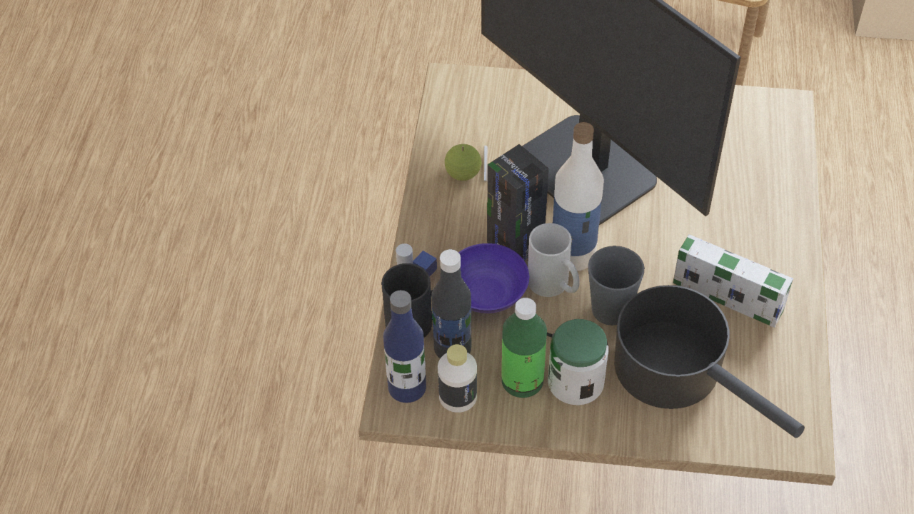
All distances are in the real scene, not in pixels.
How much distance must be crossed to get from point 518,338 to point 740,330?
0.41m

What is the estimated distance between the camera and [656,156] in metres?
2.21

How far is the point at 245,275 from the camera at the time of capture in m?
3.41

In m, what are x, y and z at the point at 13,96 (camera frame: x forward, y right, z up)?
(3.808, -1.225, 0.443)

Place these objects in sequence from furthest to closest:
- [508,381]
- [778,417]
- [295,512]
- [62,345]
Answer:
[62,345]
[295,512]
[508,381]
[778,417]

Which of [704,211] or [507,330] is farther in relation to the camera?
[704,211]

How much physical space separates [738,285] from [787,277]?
7.7 cm

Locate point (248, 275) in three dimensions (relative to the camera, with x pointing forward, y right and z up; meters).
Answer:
(3.412, -0.516, -0.045)

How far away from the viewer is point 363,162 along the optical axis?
11.940 feet

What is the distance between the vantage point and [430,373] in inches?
85.29

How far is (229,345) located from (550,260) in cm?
131.8

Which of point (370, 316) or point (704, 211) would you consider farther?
point (370, 316)

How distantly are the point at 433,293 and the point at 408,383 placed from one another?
0.466 feet

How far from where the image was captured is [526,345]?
2026mm

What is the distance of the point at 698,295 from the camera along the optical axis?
2140 mm

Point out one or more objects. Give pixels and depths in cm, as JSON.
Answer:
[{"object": "pot", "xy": [680, 347], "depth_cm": 218.5}]

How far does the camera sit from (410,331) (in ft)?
6.59

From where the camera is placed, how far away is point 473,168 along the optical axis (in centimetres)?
237.6
